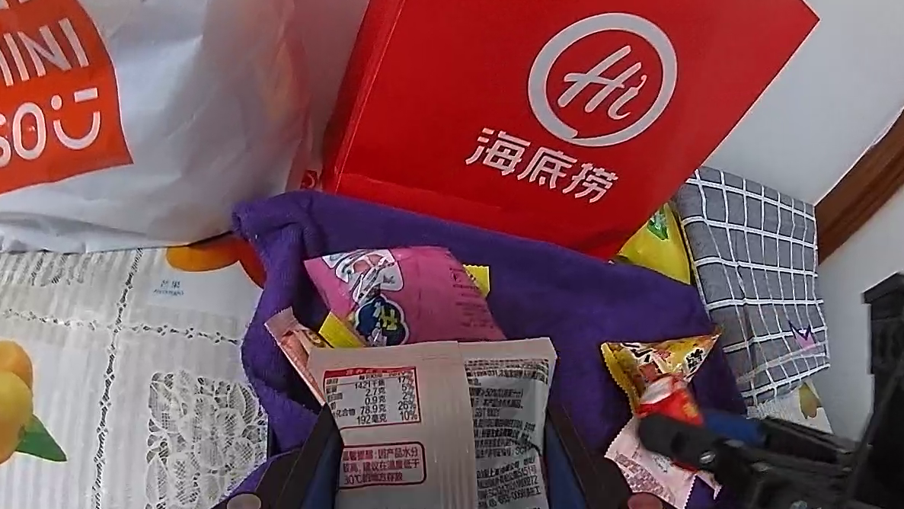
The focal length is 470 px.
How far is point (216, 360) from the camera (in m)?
0.207
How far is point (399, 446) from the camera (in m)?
0.109
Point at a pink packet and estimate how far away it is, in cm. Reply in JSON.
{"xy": [389, 294], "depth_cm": 19.9}
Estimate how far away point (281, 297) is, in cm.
20.8
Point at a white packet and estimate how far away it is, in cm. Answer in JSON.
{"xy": [406, 497], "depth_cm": 10.5}
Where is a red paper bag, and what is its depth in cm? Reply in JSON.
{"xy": [571, 23], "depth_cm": 18.3}
